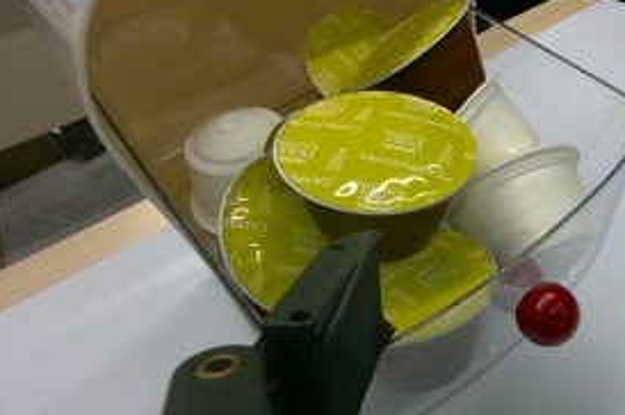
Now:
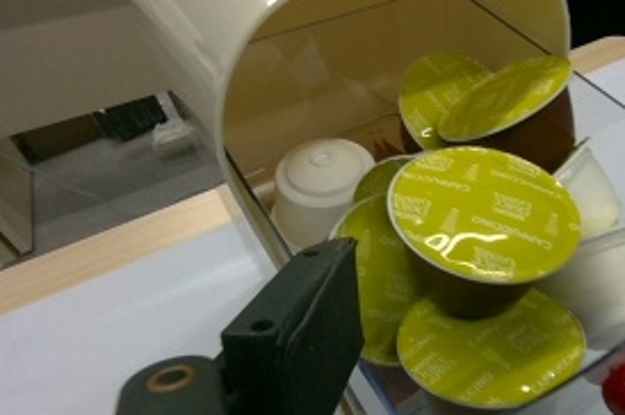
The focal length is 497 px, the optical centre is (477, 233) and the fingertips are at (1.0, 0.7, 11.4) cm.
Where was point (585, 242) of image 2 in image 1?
[490, 173]
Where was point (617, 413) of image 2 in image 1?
[530, 338]
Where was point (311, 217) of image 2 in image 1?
[223, 186]
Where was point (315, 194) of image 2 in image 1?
[224, 162]
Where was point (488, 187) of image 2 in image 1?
[380, 126]
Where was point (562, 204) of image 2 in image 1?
[458, 136]
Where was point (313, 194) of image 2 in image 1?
[222, 162]
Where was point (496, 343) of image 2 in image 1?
[403, 282]
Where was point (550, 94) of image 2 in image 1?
[445, 29]
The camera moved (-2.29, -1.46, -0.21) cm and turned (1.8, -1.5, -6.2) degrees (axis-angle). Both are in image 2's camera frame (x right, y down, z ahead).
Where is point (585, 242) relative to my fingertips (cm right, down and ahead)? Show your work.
Same point in image 1: (490, 173)
Lens distortion: small
With the camera's turn undone = (490, 173) rotated by (-1.8, 1.5, 6.2) degrees = (508, 191)
Disparity in x = 508 - 585 = -77 px
Pixels from centre = 508 - 477 = 31 px
Depth = (focal length * move right - pixels from centre * move ahead) / disparity = (497 * (-2.29) - 31 * (-0.21)) / (-77) = (-1138.13 - (-6.51)) / (-77) = -1131.62 / (-77) = 14.7 cm
Right of the camera = (x - centre x) * depth / focal length = (585 - 477) * 14.7 / 497 = 3.2 cm
Down from the camera = (y - centre y) * depth / focal length = (242 - 233) * 14.7 / 497 = 0.3 cm
Offset = (right, down, depth) - fingertips = (3.2, 0.3, 14.7) - (1.0, 0.7, 11.4) = (2.2, -0.4, 3.3) cm
Between the fingers? no
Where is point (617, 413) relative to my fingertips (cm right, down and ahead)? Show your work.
Same point in image 1: (530, 338)
Lens distortion: small
With the camera's turn undone = (530, 338) rotated by (-1.8, 1.5, 6.2) degrees = (531, 361)
Disparity in x = 531 - 617 = -86 px
Pixels from centre = 531 - 477 = 54 px
Depth = (focal length * move right - pixels from centre * move ahead) / disparity = (497 * (-2.29) - 54 * (-0.21)) / (-86) = (-1138.13 - (-11.34)) / (-86) = -1126.79 / (-86) = 13.1 cm
Right of the camera = (x - centre x) * depth / focal length = (617 - 477) * 13.1 / 497 = 3.7 cm
Down from the camera = (y - centre y) * depth / focal length = (413 - 233) * 13.1 / 497 = 4.7 cm
Offset = (right, down, depth) - fingertips = (3.7, 4.7, 13.1) - (1.0, 0.7, 11.4) = (2.7, 4.0, 1.7) cm
Between the fingers? no
